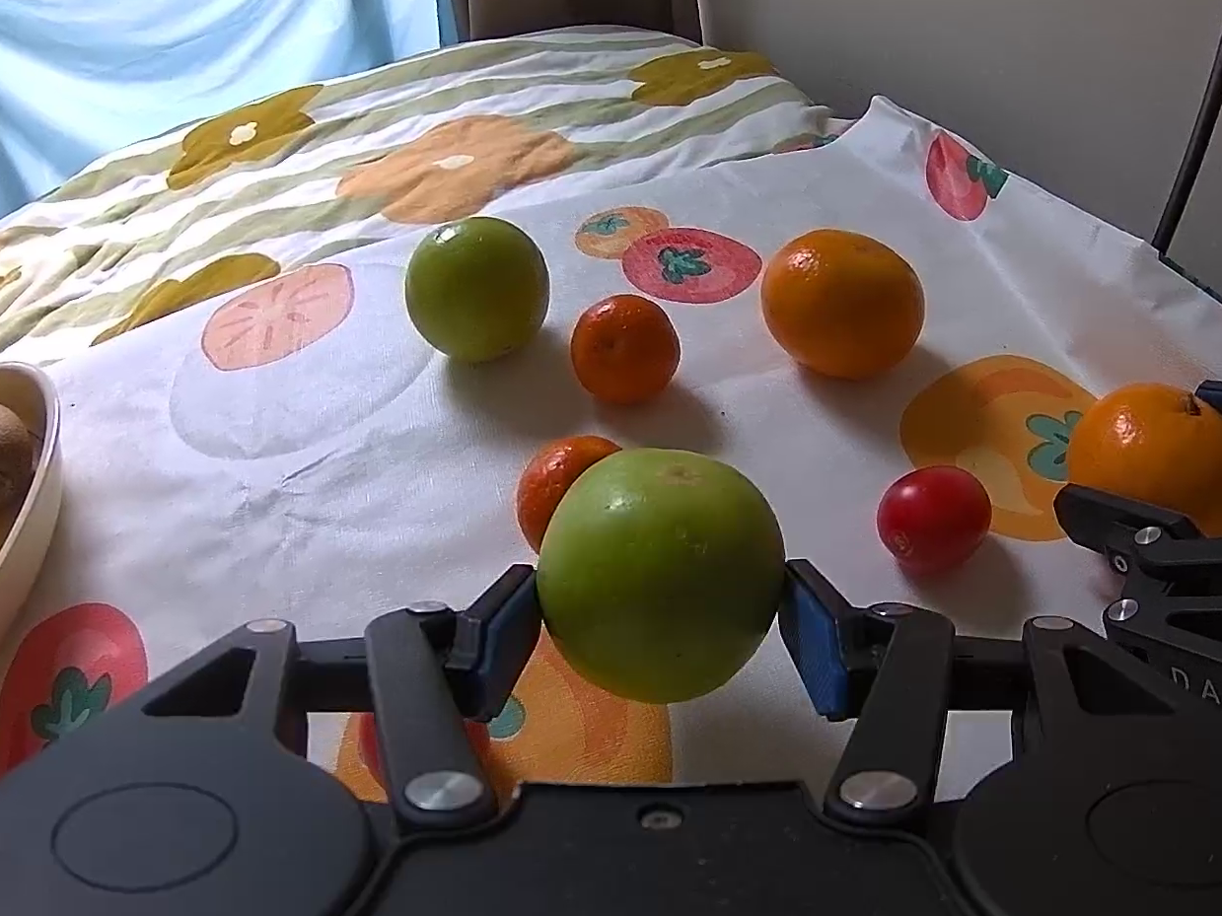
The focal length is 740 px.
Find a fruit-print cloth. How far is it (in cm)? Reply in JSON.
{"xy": [280, 499], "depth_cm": 22.8}
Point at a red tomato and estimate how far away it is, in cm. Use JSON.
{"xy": [933, 519], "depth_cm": 18.9}
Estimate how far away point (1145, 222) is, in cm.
66.5
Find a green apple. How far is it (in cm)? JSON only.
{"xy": [662, 573], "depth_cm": 12.4}
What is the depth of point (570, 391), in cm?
26.1
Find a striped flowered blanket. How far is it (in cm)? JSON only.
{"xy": [379, 124], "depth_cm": 93.0}
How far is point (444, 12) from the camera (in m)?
1.325
